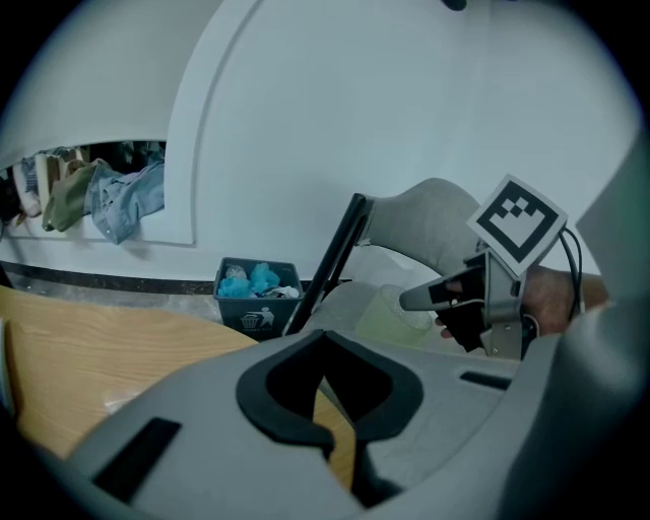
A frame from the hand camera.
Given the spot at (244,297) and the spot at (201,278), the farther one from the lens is the spot at (201,278).
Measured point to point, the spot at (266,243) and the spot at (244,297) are 0.26 meters apart.
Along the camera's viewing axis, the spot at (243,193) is 0.45 meters out.
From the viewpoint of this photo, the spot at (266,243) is 0.59 meters away.
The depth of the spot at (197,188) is 0.38 meters.
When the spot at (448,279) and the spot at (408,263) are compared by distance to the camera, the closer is the spot at (448,279).
